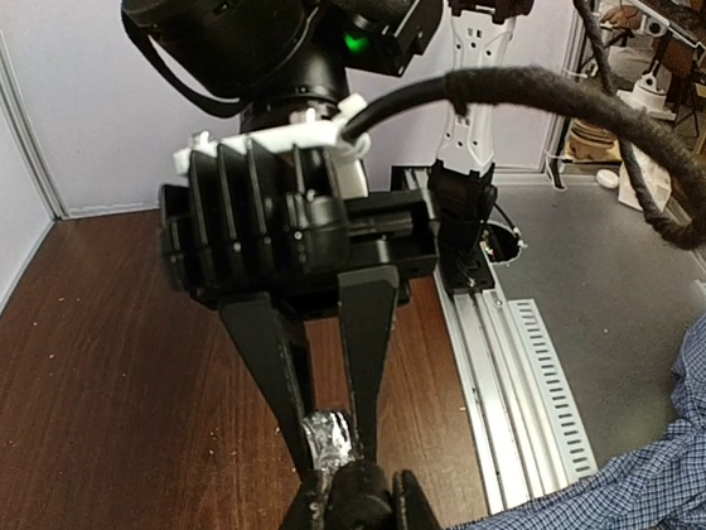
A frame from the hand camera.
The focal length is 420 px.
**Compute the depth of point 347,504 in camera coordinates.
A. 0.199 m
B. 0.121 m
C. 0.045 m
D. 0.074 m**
D. 0.074 m

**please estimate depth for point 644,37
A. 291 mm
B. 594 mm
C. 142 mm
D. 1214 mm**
B. 594 mm

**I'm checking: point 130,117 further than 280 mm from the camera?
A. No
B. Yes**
B. Yes

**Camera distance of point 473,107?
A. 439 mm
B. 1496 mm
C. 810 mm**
A. 439 mm

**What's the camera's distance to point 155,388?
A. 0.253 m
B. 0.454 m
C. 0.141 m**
B. 0.454 m

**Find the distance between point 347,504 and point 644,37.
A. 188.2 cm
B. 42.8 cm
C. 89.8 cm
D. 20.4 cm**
C. 89.8 cm

